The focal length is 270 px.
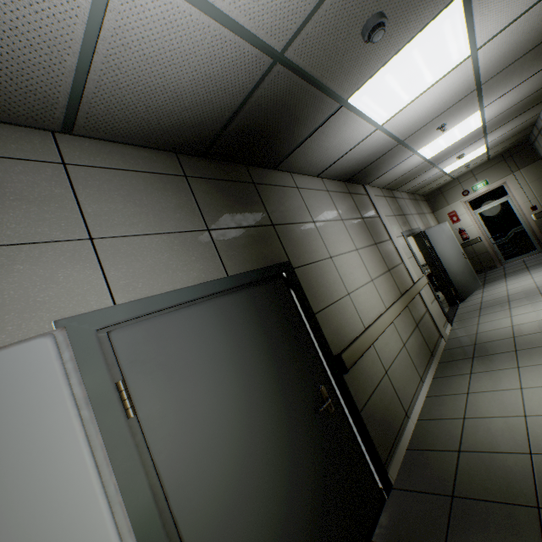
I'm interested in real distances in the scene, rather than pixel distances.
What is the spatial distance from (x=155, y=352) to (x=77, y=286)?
1.70 ft

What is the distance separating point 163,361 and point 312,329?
138cm

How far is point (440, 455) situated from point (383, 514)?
2.54ft

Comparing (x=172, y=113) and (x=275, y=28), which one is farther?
(x=172, y=113)

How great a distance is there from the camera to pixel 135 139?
1890mm

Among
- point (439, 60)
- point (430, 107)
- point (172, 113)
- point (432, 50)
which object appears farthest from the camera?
point (430, 107)

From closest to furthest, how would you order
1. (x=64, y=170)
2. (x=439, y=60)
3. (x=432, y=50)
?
(x=64, y=170), (x=432, y=50), (x=439, y=60)

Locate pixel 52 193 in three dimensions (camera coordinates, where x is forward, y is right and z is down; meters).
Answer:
(1.47, -1.18, -0.42)

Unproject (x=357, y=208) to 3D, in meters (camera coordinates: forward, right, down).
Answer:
(4.62, 1.48, -1.06)

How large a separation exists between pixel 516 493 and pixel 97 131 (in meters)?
3.68

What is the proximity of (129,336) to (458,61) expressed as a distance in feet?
12.3

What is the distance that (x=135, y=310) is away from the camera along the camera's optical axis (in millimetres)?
1498

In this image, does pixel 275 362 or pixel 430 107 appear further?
pixel 430 107

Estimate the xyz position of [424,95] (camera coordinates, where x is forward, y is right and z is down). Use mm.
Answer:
(3012, 1708, -1953)

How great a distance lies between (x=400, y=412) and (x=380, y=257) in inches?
92.1

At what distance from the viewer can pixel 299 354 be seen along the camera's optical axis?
2.25 meters

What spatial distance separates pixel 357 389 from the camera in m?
2.62

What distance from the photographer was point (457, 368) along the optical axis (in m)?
3.82

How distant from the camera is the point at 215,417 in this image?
1.57 meters

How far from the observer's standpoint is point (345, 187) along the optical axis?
4.63 metres

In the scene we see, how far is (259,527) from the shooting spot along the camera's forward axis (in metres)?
1.50

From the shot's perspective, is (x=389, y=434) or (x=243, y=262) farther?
(x=389, y=434)

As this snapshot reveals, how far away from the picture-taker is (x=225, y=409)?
163cm
